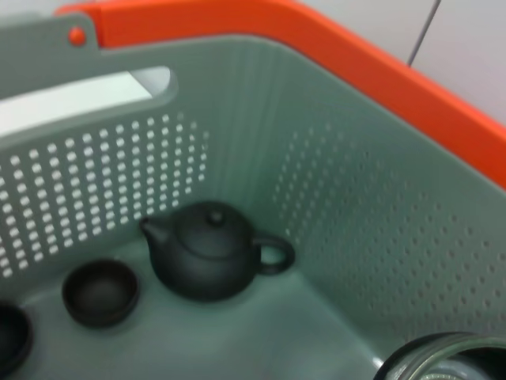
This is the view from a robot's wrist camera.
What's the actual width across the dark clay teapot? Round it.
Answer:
3 inches
